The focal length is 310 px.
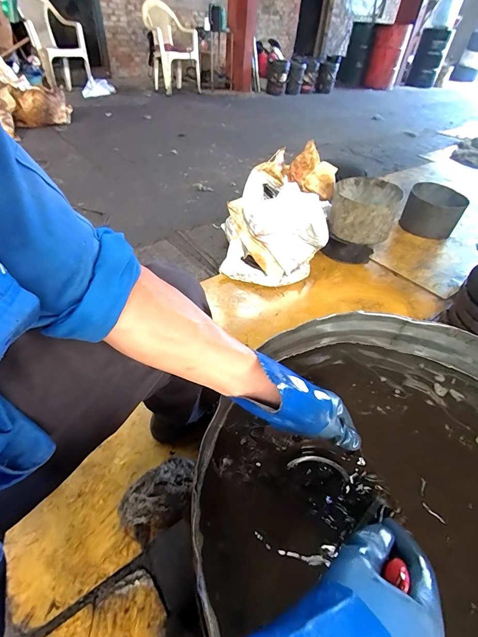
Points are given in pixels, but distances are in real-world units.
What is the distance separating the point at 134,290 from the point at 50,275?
83 millimetres

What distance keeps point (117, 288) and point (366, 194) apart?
59.62 inches

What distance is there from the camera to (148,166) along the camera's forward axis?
2.202 m

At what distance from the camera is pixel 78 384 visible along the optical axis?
39.6cm

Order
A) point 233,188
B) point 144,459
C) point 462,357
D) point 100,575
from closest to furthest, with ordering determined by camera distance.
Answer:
point 462,357
point 100,575
point 144,459
point 233,188

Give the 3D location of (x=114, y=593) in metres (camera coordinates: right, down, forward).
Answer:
(-0.235, 0.521, 0.597)

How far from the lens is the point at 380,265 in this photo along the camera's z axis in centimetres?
144.3

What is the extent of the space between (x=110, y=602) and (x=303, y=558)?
1.505 feet

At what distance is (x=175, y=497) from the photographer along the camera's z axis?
0.675 meters

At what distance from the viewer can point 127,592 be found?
23.55 inches

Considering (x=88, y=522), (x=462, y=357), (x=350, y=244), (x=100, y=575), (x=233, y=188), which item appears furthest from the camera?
(x=233, y=188)

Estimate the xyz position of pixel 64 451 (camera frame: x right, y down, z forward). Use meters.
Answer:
(-0.231, 0.176, 0.417)

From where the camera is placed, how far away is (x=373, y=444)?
470 mm

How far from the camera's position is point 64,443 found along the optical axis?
40.8 cm

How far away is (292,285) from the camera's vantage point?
1.327 m

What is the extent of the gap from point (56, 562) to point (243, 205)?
1.296 meters

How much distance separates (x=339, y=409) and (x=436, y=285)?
3.767ft

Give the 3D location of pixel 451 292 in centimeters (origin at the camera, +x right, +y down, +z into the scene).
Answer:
(85.5, -10.5, 126.5)

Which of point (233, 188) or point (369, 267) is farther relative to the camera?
point (233, 188)

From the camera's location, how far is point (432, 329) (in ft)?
1.849

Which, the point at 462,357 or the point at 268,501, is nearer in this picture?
the point at 268,501

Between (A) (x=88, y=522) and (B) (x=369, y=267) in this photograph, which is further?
(B) (x=369, y=267)

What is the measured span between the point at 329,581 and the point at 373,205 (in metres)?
1.323
